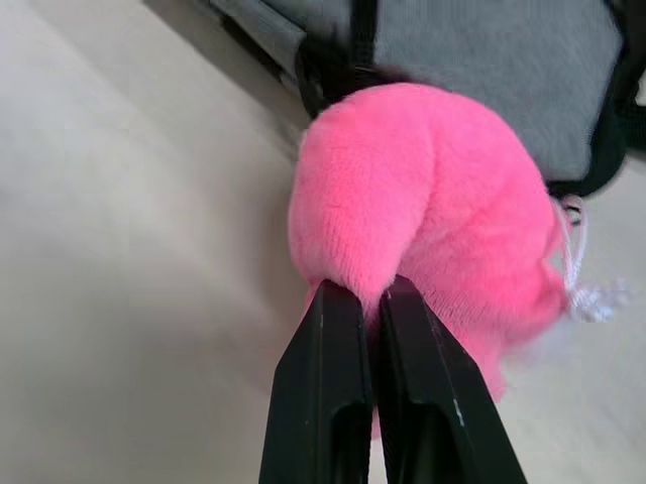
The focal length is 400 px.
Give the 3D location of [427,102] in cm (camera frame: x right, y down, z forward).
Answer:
(2.6, -3.4, 9.8)

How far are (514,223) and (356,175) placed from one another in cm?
4.4

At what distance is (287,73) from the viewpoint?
0.14 metres

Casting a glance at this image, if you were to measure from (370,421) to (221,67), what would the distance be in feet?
0.43

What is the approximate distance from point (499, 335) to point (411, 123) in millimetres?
57

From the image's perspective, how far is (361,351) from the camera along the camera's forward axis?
0.07m

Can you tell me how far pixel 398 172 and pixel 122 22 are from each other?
0.405 ft

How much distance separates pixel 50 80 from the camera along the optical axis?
0.13 meters

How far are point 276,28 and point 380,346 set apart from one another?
0.356 ft

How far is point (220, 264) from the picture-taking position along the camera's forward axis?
0.12m

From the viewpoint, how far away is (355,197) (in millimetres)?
85

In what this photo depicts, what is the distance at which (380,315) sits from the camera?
0.08 meters

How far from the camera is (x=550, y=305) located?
104 millimetres

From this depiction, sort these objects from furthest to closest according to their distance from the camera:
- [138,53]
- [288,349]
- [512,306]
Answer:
1. [138,53]
2. [512,306]
3. [288,349]

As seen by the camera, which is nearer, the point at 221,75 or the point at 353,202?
the point at 353,202

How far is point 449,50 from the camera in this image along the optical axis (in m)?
0.13

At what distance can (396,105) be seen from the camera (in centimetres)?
9.7

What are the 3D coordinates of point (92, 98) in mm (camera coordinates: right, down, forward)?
(-77, -48, 132)

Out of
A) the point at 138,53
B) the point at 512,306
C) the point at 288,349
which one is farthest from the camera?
the point at 138,53

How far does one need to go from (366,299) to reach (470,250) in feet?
0.11

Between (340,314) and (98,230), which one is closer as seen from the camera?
(340,314)

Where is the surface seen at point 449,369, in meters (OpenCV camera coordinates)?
(0.021, 0.021, 0.064)

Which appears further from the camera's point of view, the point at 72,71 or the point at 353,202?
the point at 72,71
